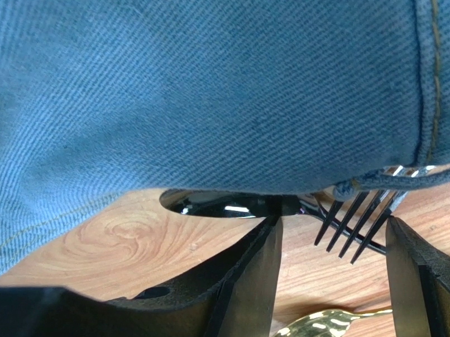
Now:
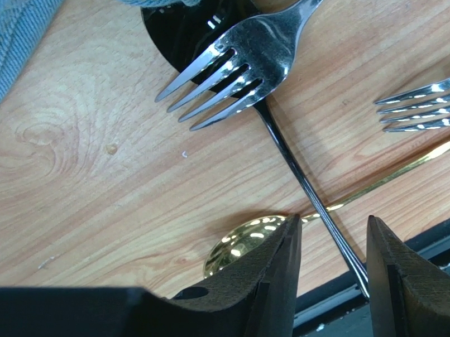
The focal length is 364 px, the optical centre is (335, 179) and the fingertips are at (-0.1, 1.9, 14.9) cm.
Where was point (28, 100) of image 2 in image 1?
[126, 203]
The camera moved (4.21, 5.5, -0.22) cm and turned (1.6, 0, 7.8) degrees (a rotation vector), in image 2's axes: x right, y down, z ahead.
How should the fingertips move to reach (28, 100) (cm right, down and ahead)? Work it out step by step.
Match in image 1: (126, 203)
Lens distortion: small
Corrected for the turn = (126, 203) rotated by (-1.6, 0, -7.8) degrees = (131, 241)
Parallax in y = 241 − 100 = 141 px
Pixels from centre = 241 − 179 = 62 px
Depth = (focal length × move down − pixels from centre × move ahead) / parallax = (364 × 5.5 − 62 × (-0.22)) / 141 = (2002 − (-13.64)) / 141 = 2015.64 / 141 = 14.3 cm
Right of the camera ≈ -12.3 cm
Down from the camera ≈ -3.1 cm
From the fingertips = (right, down, depth) − fingertips = (-12.3, -3.1, 14.3) − (-0.1, 1.9, 14.9) = (-12.2, -5.0, -0.6) cm
If I closed now, would that point be between the fingertips? no
